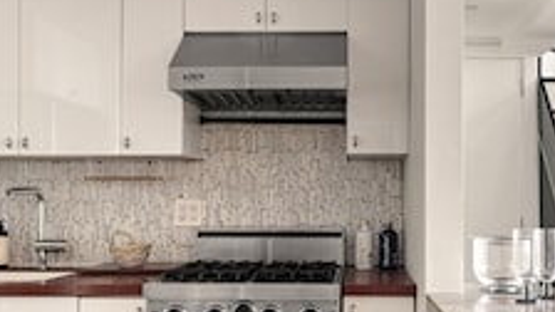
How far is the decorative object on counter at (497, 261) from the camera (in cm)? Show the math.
Endpoints: (497, 235), (497, 293)
Real size ≈ 15.4 cm
Apparent size = 293 - 235 = 58 px
Focal length ≈ 840 px
Distance = focal length * real size / apparent size = 840 * 15.4 / 58 = 223.0 cm
